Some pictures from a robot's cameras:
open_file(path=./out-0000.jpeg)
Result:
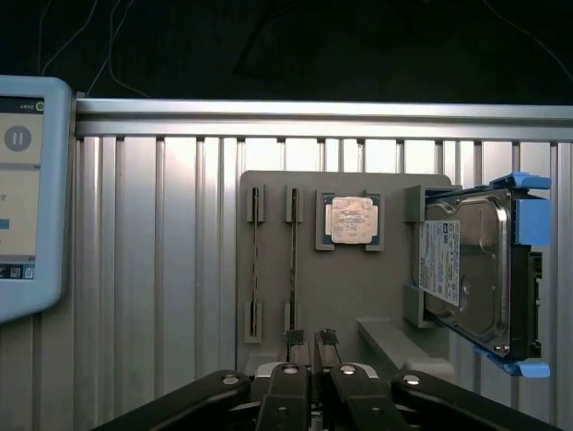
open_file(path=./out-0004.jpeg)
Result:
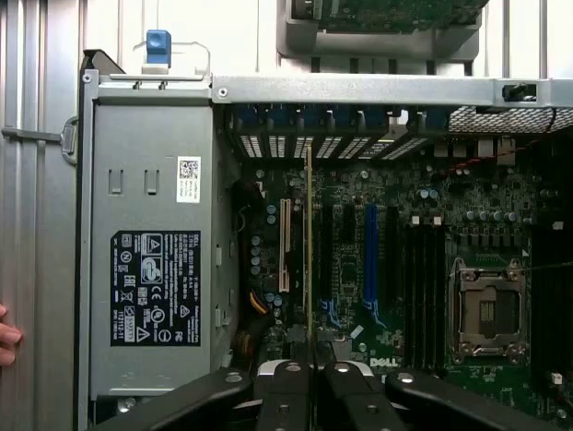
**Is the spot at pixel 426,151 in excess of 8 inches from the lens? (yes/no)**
yes

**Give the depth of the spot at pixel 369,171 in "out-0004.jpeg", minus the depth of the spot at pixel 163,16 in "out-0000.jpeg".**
-33.0 inches

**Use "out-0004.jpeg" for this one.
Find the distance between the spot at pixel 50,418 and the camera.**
14.0 inches

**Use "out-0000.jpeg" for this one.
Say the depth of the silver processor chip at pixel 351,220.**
13.4 inches

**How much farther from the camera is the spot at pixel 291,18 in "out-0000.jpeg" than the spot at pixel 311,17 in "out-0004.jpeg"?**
33.2 inches

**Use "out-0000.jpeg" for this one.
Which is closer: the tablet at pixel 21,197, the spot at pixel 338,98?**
the tablet at pixel 21,197

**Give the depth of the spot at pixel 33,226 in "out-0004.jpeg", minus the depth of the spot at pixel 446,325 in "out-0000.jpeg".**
2.9 inches

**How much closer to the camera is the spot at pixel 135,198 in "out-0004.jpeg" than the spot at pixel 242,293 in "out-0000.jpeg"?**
5.9 inches

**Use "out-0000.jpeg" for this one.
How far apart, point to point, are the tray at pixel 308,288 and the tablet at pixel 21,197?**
10.8 inches

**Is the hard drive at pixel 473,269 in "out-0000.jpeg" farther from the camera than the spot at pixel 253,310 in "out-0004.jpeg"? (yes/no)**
no

